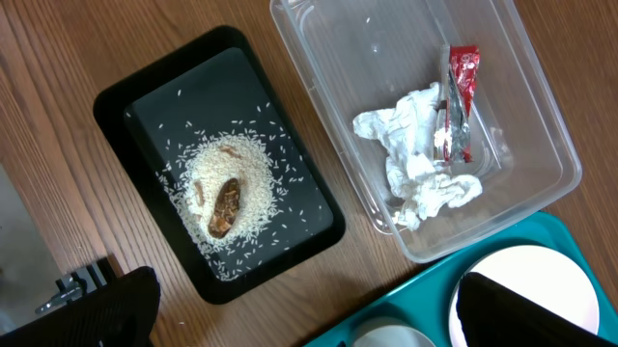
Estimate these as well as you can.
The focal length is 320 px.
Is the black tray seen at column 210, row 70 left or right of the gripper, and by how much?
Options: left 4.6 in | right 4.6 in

left 4.6 in

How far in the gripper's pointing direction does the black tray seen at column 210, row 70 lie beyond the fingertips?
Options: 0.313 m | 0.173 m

0.313 m

